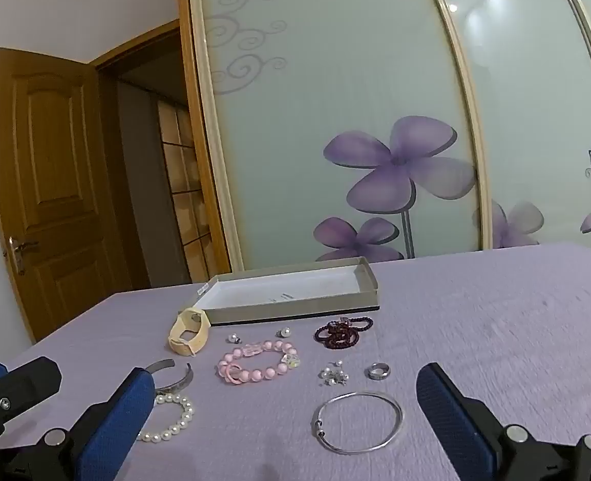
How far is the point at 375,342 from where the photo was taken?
1.083 feet

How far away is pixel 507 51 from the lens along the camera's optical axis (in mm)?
781

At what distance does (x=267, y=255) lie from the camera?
1.010 m

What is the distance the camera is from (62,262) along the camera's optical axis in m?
1.261

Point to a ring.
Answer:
(377, 370)

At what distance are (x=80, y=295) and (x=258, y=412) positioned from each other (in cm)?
154.9

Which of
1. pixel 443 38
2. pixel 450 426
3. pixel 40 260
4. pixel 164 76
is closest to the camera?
pixel 450 426

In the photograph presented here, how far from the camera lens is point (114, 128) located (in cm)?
180.1

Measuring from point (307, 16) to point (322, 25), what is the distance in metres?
0.061

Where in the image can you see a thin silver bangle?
(358, 422)

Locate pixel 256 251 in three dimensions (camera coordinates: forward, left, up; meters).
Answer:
(1.012, 0.124, -0.033)

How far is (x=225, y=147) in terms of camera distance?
3.143 ft

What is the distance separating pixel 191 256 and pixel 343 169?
95.56 inches

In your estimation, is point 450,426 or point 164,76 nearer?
point 450,426

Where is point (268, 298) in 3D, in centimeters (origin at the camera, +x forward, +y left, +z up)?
(52.3, 4.6, -9.6)

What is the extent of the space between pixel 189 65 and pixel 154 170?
1.820 m

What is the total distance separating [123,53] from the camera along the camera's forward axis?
1.540 m

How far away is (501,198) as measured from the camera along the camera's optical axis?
901 mm

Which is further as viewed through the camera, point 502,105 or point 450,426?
point 502,105
